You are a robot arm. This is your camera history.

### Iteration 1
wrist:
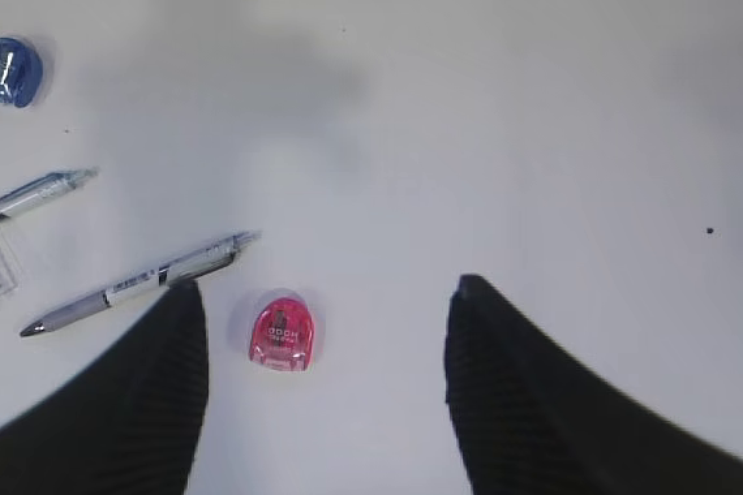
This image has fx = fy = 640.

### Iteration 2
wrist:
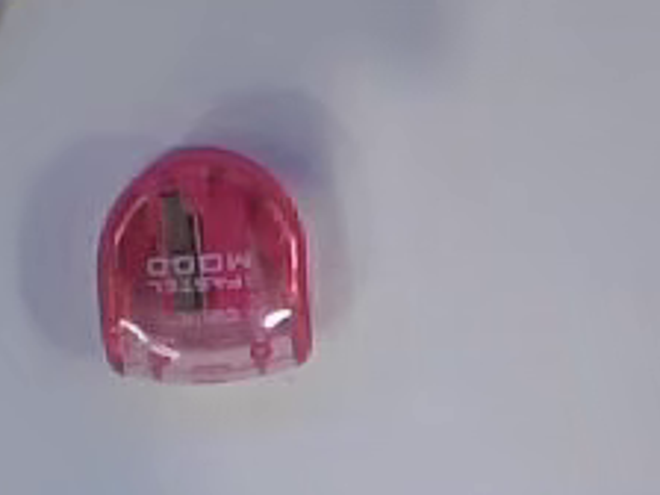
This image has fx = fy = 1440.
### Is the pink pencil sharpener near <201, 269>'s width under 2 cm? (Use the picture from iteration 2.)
no

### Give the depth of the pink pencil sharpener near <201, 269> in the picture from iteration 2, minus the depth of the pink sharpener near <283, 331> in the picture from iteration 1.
-13.4 cm

